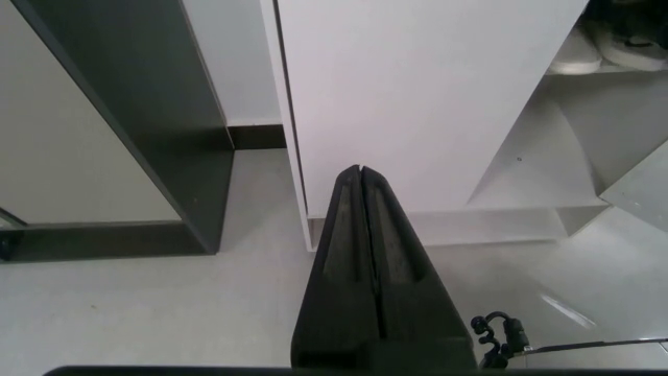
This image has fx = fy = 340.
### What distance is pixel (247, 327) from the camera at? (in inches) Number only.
21.7

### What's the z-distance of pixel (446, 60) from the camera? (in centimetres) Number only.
28.8

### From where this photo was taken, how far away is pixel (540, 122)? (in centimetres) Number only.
59.1

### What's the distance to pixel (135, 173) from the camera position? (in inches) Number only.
15.8

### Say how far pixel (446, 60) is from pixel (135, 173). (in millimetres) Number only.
361

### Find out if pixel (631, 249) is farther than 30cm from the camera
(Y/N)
Y

